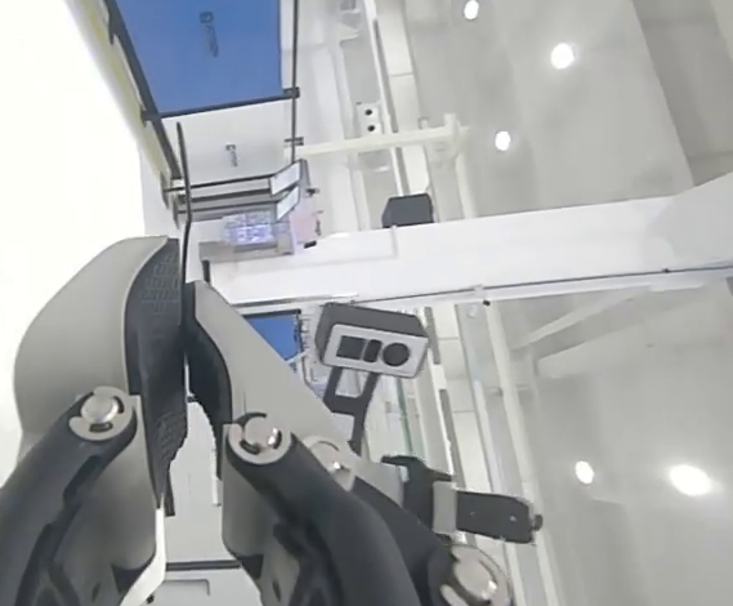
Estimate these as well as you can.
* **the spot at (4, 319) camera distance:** 33 cm
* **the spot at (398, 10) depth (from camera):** 498 cm
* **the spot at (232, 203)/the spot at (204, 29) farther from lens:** The spot at (232, 203)
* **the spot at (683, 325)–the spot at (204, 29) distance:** 320 cm
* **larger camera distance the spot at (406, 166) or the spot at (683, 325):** The spot at (406, 166)
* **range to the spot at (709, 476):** 400 cm
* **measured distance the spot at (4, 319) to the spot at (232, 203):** 313 cm
